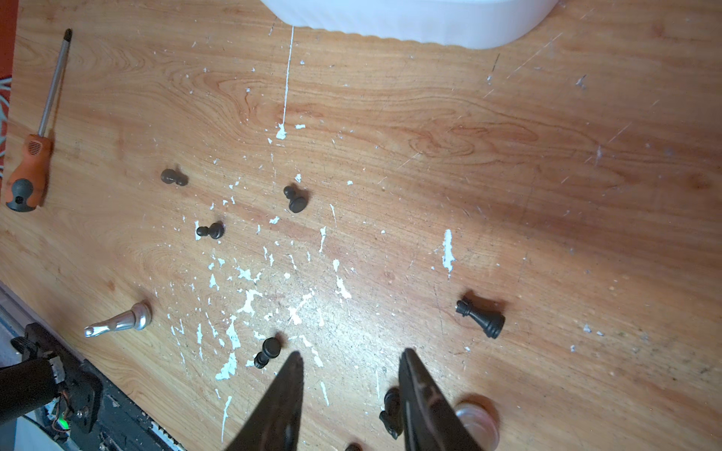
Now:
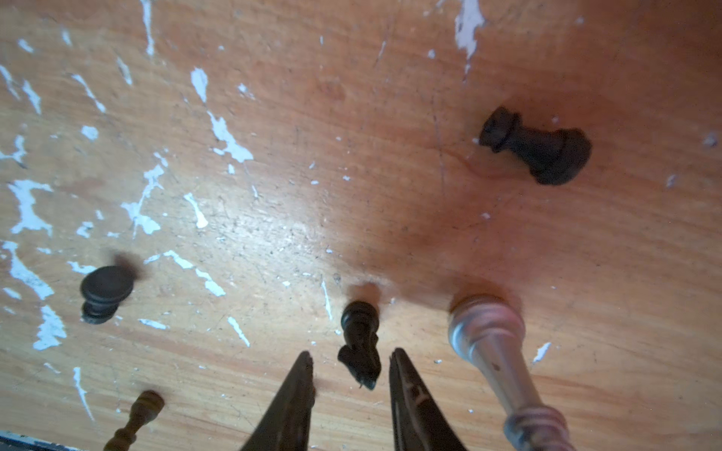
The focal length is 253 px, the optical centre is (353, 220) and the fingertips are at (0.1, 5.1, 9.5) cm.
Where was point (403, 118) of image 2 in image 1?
[420, 291]
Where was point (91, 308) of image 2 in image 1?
[260, 358]
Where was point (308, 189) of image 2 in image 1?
[374, 316]
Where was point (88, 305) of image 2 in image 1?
[261, 356]
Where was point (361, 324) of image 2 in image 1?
[395, 402]
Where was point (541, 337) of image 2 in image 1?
[519, 447]
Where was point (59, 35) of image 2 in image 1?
[289, 241]
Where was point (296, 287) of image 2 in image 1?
[361, 371]
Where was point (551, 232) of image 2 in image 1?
[508, 366]
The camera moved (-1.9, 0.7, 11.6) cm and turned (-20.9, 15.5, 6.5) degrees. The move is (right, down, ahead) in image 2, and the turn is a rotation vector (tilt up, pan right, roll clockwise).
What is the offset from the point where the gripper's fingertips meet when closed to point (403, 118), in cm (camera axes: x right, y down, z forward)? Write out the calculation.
Match in image 1: (420, 291)
Lens distortion: small, but non-square pixels can throw off triangulation
Depth by eye: about 8.8 cm
Right of the camera: about 1.8 cm
Down from the camera: about -3.3 cm
From the fingertips = (right, down, depth) - fingertips = (1.8, -3.3, 8.8) - (0.1, 5.1, 9.5) = (1.7, -8.4, -0.7) cm
Between the fingers? no
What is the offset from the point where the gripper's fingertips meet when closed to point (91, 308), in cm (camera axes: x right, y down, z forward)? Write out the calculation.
Match in image 1: (260, 358)
Lens distortion: small
Without the rotation = (260, 358) rotated by (20.9, -15.5, -6.5) degrees = (203, 277)
Parallax in x = 203 - 91 = 112 px
Pixels from centre = 203 - 353 = -150 px
Depth = (focal length * move right - pixels from centre * move ahead) / parallax = (253 * (-1.9) - (-150) * 11.6) / 112 = (-480.7 - (-1740)) / 112 = 1259.3 / 112 = 11.2 cm
Right of the camera: about -11.6 cm
Down from the camera: about 3.7 cm
From the fingertips = (right, down, depth) - fingertips = (-11.6, 3.7, 11.2) - (0.1, 5.1, 9.5) = (-11.7, -1.4, 1.7) cm
Between the fingers? no
